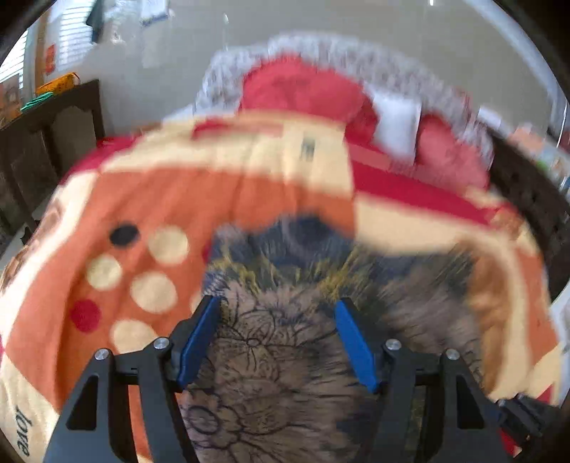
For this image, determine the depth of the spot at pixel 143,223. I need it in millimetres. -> About 168mm.
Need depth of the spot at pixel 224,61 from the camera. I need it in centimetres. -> Roughly 58cm from the viewpoint.
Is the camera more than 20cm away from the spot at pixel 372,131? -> yep
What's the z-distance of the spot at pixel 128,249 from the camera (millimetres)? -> Maybe 153mm.
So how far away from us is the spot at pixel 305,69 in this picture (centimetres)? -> 50cm from the camera.
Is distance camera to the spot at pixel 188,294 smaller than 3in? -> nope
